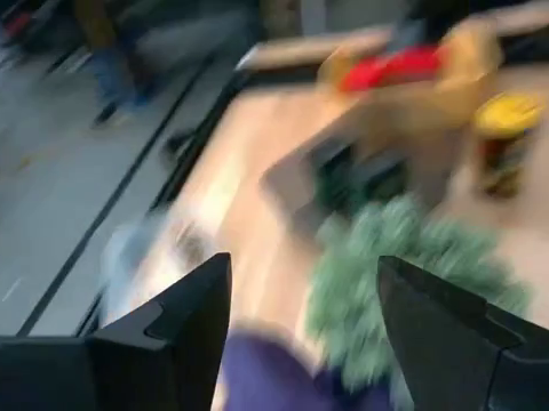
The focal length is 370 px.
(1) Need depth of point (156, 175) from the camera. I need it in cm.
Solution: Looks like 216.8 centimeters.
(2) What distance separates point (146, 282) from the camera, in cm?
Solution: Maybe 47.2 centimeters.
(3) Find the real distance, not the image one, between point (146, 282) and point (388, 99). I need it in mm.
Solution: Looks like 384 millimeters.
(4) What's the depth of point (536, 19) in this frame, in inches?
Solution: It's about 24.4 inches away.
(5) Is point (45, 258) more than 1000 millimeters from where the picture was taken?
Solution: Yep
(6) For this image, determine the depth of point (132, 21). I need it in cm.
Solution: Approximately 267.9 centimeters.
